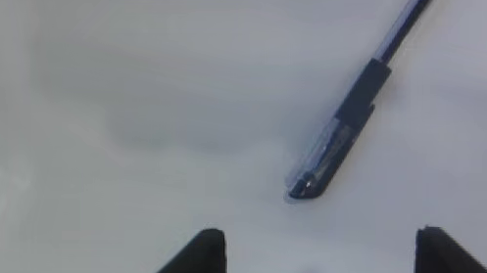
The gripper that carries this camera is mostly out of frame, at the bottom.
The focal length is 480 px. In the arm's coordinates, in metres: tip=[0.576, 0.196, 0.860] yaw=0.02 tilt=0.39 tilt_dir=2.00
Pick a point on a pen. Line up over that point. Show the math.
Pen: at (335, 142)
Going straight down, the gripper lands at: (351, 206)
Error right in the picture ~ -0.006 m
Error up in the picture ~ 0.028 m
Picture right, in the arm's axes = (cos(yaw), sin(yaw)) = (cos(0.02), sin(0.02)) = (1.000, 0.020)
Picture up, in the arm's axes = (-sin(yaw), cos(yaw)) = (-0.020, 1.000)
Move = error right * picture right + error up * picture up = -0.006 * (1.000, 0.020) + 0.028 * (-0.020, 1.000) = (-0.007, 0.028) m
Target = tip + move = (0.576, 0.196) + (-0.007, 0.028) = (0.569, 0.224) m
Distance to move = sqrt((-0.007)**2 + 0.028**2) = 0.029 m
Lined up before moving (within 0.02 m)? 0.029 >= 0.02, so no
